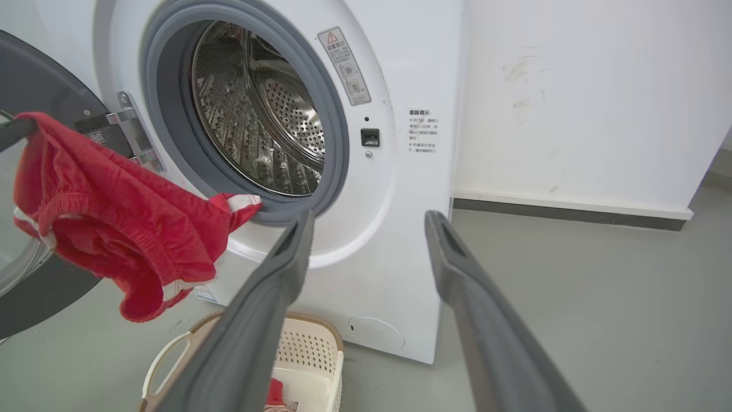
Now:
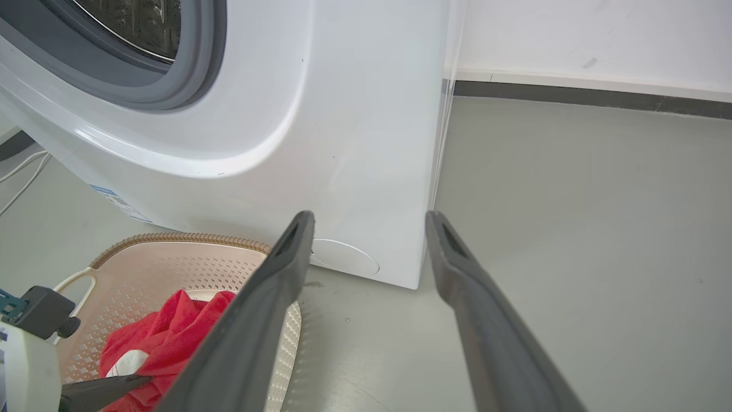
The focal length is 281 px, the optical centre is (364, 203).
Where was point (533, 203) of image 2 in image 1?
[522, 297]
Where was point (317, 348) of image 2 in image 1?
out of view
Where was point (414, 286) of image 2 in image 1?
[431, 360]
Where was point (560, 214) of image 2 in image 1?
[544, 306]
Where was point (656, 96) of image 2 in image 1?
[612, 214]
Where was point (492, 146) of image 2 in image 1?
[487, 250]
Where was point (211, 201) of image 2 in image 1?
hidden
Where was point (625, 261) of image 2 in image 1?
[598, 345]
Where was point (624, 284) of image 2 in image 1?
[599, 364]
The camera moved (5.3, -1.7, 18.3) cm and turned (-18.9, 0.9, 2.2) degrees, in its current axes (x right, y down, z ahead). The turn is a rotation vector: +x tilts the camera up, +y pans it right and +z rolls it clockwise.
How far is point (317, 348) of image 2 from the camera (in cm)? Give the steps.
Match in image 1: out of view, so can't triangulate
Depth by eye ≈ 43.0 cm
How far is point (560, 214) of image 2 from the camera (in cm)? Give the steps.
Match in image 1: (544, 306)
Lens distortion: small
Corrected for the turn = (544, 306) rotated by (18.9, -0.9, -2.2) degrees = (530, 202)
Disparity in x = 530 - 560 = -30 px
Pixels from centre = 530 - 364 = 166 px
Depth = (focal length * move right - pixels from centre * move ahead) / disparity = (281 * 5.3 - 166 * 18.3) / (-30) = (1489.3 - 3037.8) / (-30) = -1548.5 / (-30) = 51.6 cm
